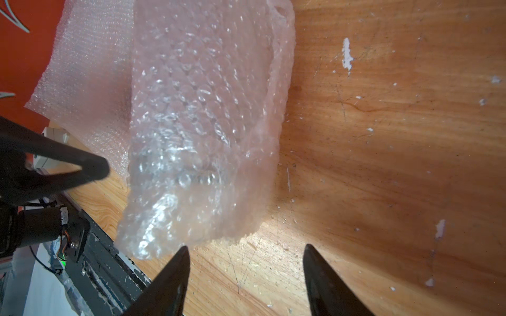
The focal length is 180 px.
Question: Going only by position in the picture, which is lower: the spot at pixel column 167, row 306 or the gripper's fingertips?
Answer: The spot at pixel column 167, row 306

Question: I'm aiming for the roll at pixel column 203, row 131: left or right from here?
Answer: Left

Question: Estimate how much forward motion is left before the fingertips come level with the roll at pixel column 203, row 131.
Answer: 3 cm

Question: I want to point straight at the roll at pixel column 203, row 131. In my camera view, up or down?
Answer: Up

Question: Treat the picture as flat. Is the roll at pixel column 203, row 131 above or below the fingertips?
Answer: Above

